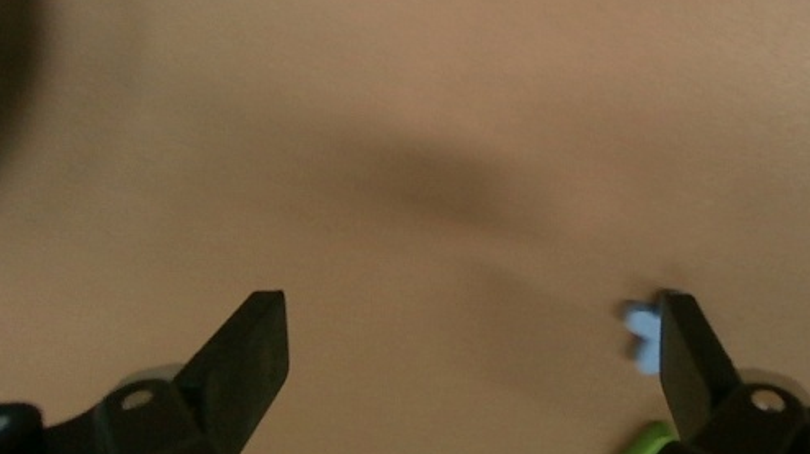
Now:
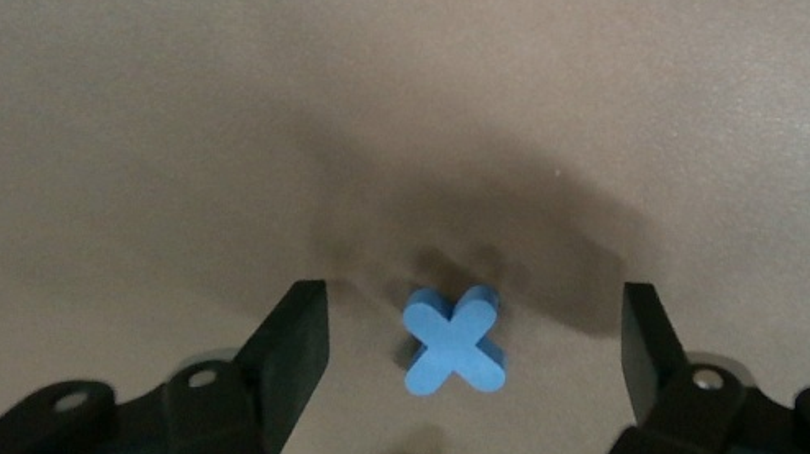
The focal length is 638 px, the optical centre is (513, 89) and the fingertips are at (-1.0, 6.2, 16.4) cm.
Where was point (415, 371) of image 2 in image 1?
[644, 359]
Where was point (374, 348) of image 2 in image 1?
[603, 348]
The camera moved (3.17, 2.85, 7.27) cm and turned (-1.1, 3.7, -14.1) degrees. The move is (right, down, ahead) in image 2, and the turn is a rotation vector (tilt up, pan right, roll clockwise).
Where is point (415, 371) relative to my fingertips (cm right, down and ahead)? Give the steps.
Match in image 1: (644, 359)
Lens distortion: small
Without the rotation = (644, 359) rotated by (1.1, -3.7, 14.1) degrees = (534, 361)
Shift in x = 534 − 415 = 119 px
Pixels from centre = 534 − 513 = 21 px
Depth = (focal length × move right − pixels from centre × move ahead) / shift = (638 × 3.17 − 21 × 7.27) / 119 = (2022.46 − 152.67) / 119 = 1869.79 / 119 = 15.7 cm
Right of the camera = (x − centre x) × depth / focal length = (415 − 513) × 15.7 / 638 = -2.4 cm
Down from the camera = (y − centre y) × depth / focal length = (371 − 89) × 15.7 / 638 = 6.9 cm
Offset = (right, down, depth) − fingertips = (-2.4, 6.9, 15.7) − (-1.0, 6.2, 16.4) = (-1.4, 0.7, -0.7) cm
Between the fingers? yes
